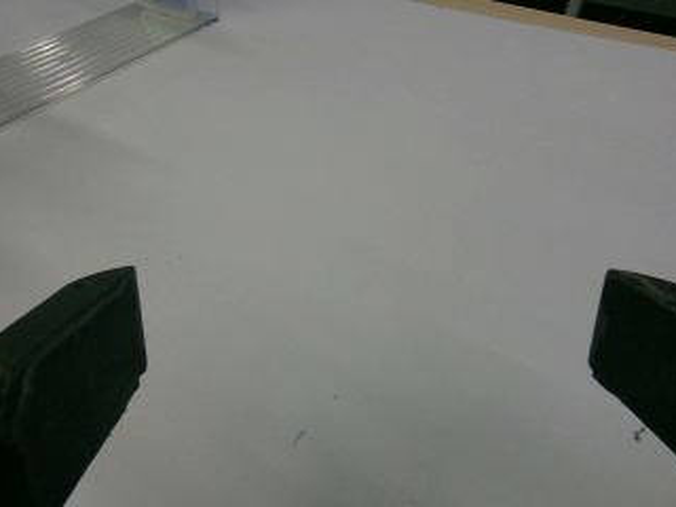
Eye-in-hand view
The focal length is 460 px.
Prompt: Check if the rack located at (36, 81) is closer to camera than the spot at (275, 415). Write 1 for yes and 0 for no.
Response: 0

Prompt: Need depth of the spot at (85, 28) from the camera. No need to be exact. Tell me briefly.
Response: The camera sees the spot at (85, 28) at a depth of 385 mm.

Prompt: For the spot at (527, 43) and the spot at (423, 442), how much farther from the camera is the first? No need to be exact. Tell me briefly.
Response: The difference in camera distance, the spot at (527, 43) minus the spot at (423, 442), is 202 mm.

